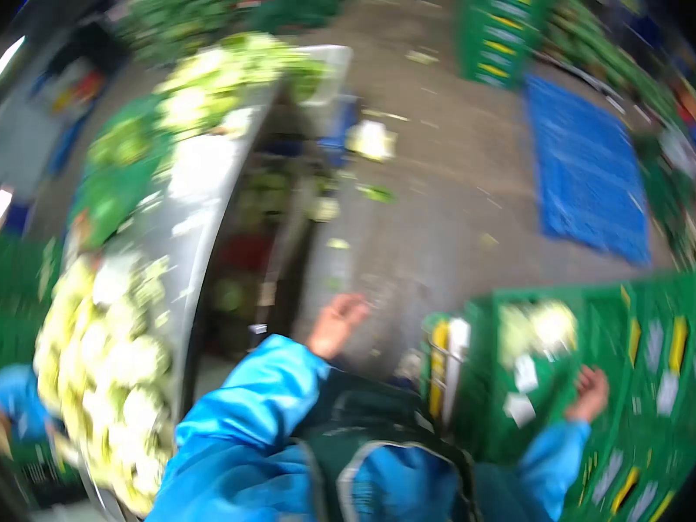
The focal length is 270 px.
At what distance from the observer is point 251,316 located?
923 millimetres

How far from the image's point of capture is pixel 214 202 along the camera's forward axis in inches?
23.06

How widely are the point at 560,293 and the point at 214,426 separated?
1.51 m

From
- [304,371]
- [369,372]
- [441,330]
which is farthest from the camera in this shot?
[369,372]

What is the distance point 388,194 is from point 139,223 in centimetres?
115.0

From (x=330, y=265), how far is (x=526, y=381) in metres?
1.05

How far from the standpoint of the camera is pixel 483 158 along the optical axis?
120.3cm

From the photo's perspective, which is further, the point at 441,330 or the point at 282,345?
the point at 441,330

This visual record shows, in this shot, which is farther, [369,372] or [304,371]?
[369,372]

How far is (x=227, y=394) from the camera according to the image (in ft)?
1.00

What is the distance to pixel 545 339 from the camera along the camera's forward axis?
1.528ft

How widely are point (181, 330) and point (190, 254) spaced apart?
194 millimetres

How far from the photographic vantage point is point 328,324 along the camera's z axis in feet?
1.34

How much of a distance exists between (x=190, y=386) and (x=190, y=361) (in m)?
0.07

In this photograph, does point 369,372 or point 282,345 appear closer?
point 282,345

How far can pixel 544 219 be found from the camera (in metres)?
1.06

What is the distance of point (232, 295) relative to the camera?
89.1 cm

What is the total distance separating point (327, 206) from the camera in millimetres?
1379

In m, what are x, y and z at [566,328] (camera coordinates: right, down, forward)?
(0.513, 0.160, 0.453)

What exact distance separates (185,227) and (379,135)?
1.19 m

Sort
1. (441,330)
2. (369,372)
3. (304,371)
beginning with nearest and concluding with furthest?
(304,371) → (441,330) → (369,372)

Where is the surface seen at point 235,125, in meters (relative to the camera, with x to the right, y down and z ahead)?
(-0.335, -0.404, 0.670)

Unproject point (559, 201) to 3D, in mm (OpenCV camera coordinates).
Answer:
(1088, -304, 1029)
